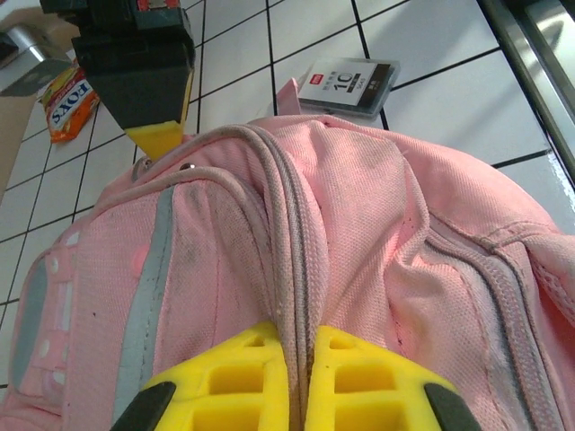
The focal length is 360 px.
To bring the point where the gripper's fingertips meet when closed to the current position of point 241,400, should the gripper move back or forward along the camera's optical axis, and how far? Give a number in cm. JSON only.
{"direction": "back", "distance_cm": 3.4}

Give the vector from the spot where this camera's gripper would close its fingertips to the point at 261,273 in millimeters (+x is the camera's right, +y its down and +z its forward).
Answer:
(-8, -18, 11)

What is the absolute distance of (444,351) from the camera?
0.340ft

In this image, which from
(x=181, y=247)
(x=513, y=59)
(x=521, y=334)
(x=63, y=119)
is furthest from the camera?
(x=63, y=119)

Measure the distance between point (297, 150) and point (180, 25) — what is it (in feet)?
0.396

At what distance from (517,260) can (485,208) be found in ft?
0.072

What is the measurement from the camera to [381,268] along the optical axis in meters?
0.115

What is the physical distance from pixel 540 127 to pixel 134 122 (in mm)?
270

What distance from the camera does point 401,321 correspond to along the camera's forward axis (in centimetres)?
11.4

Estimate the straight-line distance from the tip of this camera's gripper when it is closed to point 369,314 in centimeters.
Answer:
2.9

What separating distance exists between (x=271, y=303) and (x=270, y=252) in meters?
0.014

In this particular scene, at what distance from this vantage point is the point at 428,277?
0.368 feet

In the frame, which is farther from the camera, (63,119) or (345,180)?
(63,119)

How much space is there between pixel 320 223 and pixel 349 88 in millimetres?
252

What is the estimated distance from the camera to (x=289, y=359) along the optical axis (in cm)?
7.7

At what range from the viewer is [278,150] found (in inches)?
4.42

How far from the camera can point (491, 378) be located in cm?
9.9

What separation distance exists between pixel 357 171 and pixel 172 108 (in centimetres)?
14.7

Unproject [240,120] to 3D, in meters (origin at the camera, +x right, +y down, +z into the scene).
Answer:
(-0.049, -0.104, 0.381)

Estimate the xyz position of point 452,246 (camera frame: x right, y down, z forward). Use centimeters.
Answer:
(5.8, 1.0, 12.2)

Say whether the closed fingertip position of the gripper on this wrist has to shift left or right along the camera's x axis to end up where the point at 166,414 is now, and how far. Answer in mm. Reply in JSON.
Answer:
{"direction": "left", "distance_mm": 20}

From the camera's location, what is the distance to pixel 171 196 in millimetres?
135

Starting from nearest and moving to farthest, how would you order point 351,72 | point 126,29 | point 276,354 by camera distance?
point 276,354 → point 126,29 → point 351,72

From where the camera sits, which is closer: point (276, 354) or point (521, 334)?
point (276, 354)

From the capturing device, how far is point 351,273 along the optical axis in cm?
10.9

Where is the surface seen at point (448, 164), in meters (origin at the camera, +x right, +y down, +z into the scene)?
(0.064, -0.021, 0.139)

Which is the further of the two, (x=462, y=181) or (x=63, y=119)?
(x=63, y=119)
